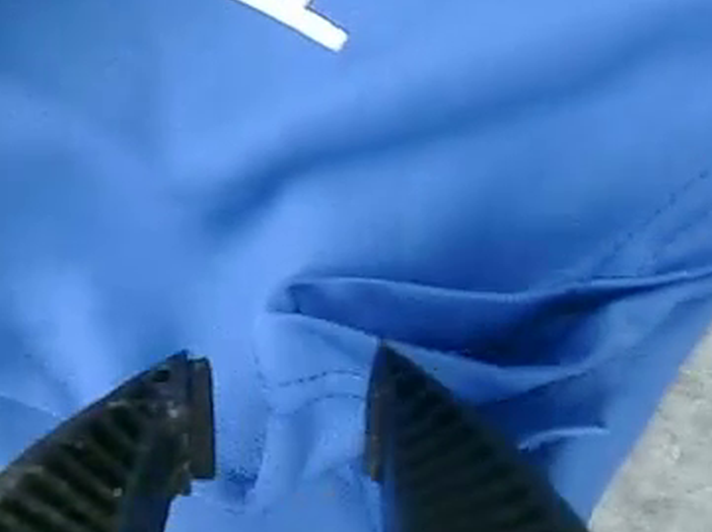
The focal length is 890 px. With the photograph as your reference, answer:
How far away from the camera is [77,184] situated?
0.145 meters

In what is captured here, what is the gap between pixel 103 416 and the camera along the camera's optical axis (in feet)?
0.371

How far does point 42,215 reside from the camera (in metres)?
0.145

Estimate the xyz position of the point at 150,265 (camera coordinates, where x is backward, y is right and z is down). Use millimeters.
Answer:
(-151, -35, 0)

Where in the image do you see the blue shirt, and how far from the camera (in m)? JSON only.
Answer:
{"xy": [235, 136], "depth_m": 0.149}

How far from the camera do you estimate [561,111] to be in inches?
5.95

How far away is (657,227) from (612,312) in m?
0.017

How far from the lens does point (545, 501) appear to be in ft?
0.341

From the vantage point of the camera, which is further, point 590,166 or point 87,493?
point 590,166

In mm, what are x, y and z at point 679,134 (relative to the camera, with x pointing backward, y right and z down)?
(-154, 53, -22)

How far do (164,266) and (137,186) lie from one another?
1.5cm

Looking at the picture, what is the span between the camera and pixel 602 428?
0.512ft

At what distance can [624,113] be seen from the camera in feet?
0.498

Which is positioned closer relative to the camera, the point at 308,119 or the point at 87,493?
the point at 87,493

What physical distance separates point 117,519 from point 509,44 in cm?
9.4

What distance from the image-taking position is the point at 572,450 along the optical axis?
0.515ft

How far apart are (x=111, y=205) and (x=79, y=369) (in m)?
0.030
